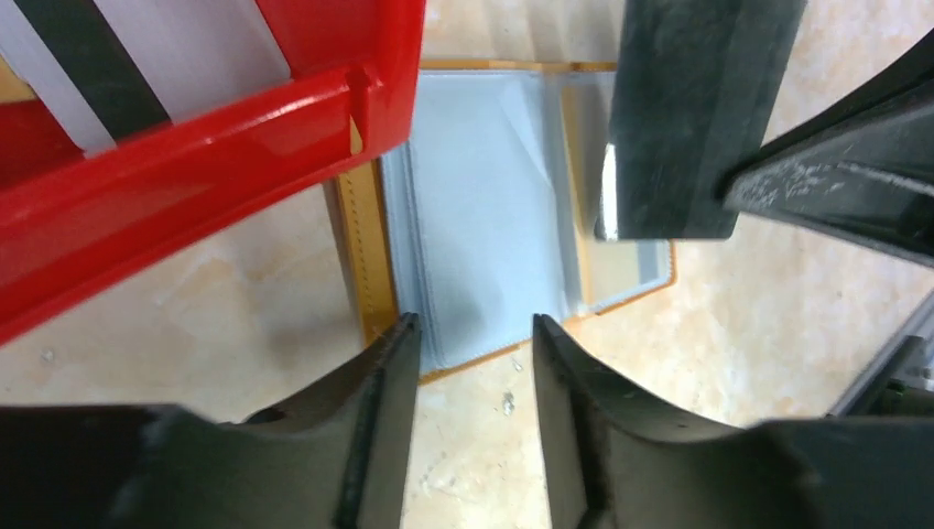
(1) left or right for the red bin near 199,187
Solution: left
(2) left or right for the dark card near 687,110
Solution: right
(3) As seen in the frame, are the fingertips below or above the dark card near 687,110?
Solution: below
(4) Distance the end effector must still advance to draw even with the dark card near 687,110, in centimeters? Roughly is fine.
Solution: 6cm
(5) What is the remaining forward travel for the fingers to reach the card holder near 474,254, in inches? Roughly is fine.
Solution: 1in
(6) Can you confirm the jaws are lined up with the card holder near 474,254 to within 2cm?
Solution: yes
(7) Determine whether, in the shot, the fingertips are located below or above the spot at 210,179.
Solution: below
